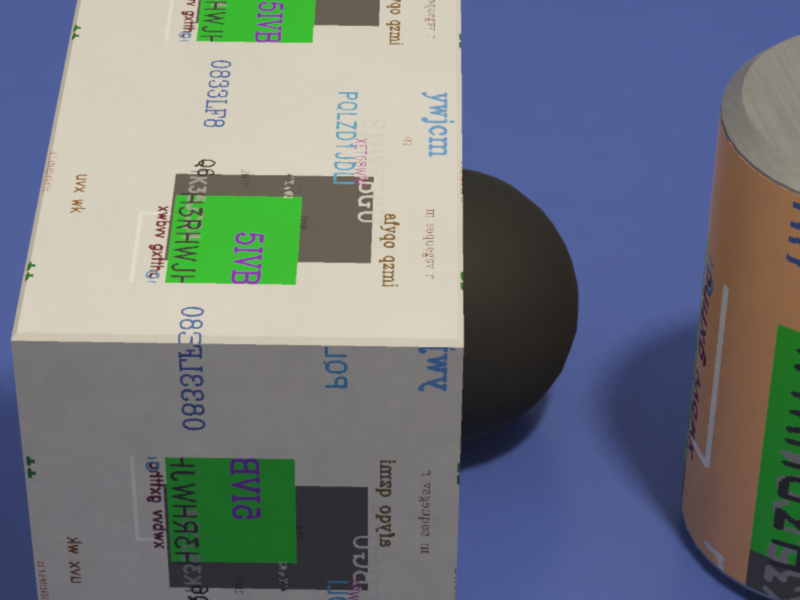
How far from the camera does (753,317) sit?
0.578 m

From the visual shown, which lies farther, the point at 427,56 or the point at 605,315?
the point at 605,315

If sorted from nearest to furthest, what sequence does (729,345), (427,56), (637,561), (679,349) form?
(427,56), (729,345), (637,561), (679,349)

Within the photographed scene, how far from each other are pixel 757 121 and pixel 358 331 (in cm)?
21.6

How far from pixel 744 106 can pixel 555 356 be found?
98 millimetres

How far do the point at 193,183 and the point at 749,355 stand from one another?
0.221 m

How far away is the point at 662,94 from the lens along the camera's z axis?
0.786 meters

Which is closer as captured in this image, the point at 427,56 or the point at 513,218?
the point at 427,56

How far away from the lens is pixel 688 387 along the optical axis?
68.4cm

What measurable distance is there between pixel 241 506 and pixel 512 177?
1.241ft

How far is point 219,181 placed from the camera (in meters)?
0.393

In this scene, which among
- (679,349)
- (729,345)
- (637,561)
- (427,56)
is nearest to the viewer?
(427,56)

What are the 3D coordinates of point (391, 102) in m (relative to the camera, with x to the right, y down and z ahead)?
(-0.001, -0.030, 0.409)

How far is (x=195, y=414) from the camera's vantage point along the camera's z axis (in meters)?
0.373

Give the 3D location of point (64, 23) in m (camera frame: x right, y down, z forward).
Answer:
(-0.101, -0.083, 0.812)

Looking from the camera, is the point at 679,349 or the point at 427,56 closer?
the point at 427,56

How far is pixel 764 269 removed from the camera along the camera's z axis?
1.865 feet

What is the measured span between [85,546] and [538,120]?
0.404 metres

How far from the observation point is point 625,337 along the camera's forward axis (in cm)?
69.9

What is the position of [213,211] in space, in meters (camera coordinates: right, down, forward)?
(-0.027, -0.013, 0.387)

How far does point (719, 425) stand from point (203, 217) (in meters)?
0.244

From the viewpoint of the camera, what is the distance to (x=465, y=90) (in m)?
0.786

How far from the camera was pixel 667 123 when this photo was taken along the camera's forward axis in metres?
0.774
